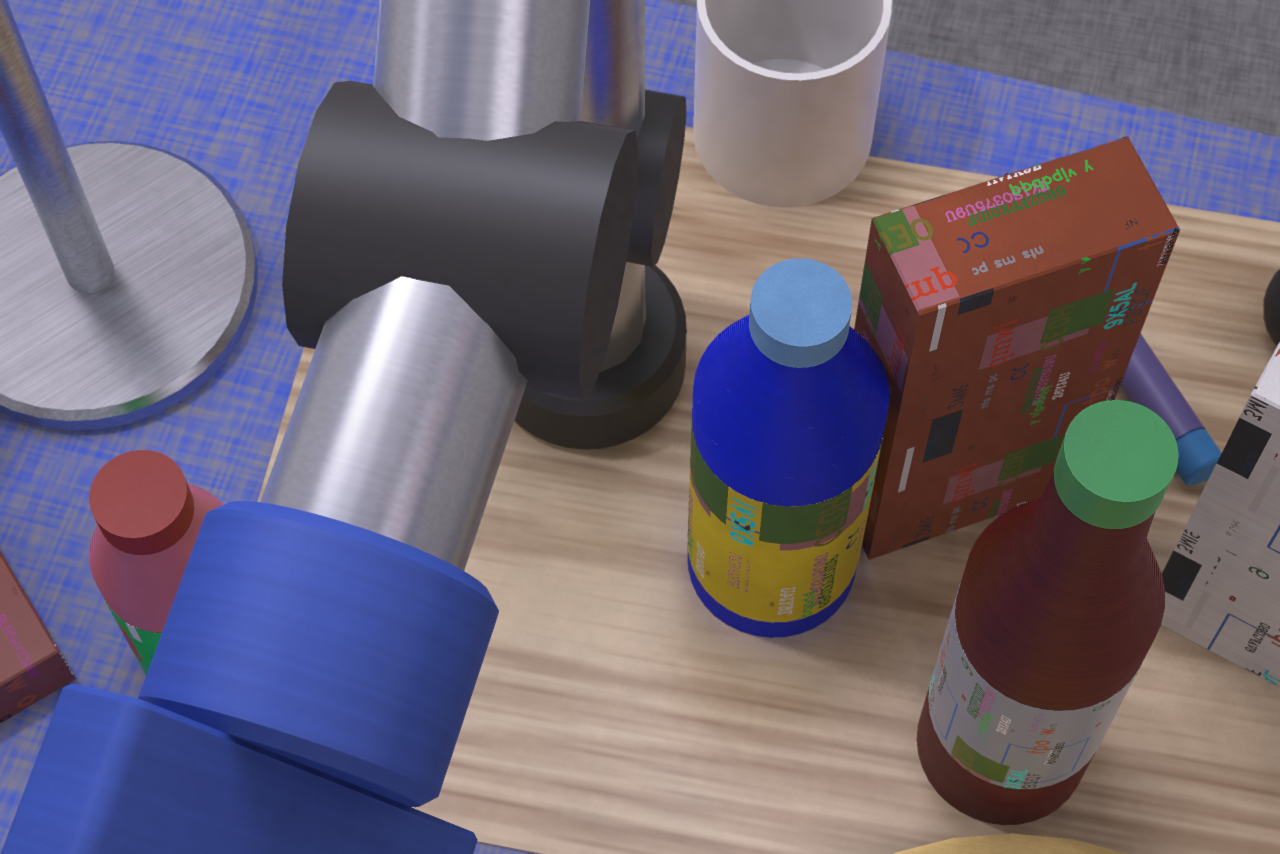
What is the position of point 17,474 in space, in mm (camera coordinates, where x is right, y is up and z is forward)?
(-233, -18, 860)

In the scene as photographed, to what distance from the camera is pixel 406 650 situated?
43.2 centimetres

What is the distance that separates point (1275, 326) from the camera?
2.808 ft

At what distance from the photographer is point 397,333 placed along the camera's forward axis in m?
0.452

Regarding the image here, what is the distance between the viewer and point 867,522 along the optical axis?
82.3cm

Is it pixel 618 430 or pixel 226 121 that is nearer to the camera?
pixel 618 430

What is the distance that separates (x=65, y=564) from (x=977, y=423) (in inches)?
13.27

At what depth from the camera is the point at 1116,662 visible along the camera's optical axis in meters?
0.670

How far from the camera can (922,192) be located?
913mm

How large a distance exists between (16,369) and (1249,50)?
3.851 ft

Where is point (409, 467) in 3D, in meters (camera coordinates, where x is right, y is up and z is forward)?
(-0.045, -0.008, 0.446)

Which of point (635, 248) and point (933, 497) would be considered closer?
point (635, 248)

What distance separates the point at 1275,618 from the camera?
0.778 m

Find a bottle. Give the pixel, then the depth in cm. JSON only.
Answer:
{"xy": [784, 454], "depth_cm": 70.5}

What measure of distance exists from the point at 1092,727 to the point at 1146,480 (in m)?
0.142

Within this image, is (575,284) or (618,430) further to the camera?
(618,430)

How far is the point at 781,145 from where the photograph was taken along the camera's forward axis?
872 mm

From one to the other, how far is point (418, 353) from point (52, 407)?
44.3 centimetres
